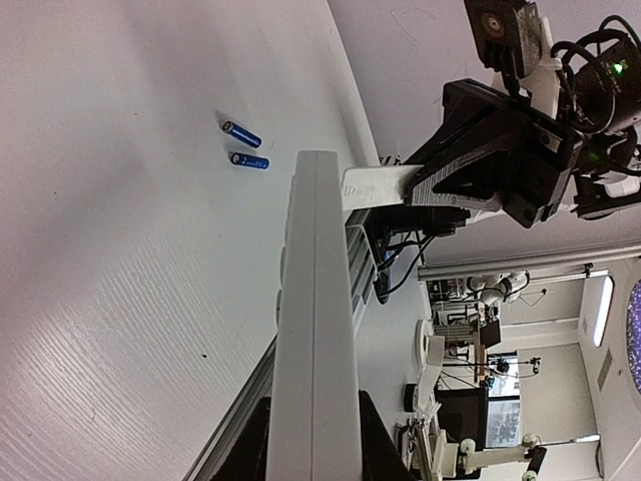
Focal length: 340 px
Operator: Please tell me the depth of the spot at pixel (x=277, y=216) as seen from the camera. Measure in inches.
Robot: 13.1 in
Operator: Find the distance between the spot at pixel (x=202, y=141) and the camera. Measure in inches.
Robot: 9.8 in
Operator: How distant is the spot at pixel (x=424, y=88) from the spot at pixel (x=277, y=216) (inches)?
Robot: 19.1 in
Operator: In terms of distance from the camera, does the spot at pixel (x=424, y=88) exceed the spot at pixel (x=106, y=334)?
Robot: Yes
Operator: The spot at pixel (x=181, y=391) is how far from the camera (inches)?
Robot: 7.9 in
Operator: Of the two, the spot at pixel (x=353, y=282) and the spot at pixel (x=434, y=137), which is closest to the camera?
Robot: The spot at pixel (x=434, y=137)
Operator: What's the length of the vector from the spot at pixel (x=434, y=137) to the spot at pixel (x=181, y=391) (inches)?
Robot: 8.9 in
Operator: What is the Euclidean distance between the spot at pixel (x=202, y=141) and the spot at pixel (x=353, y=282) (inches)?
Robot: 11.1 in
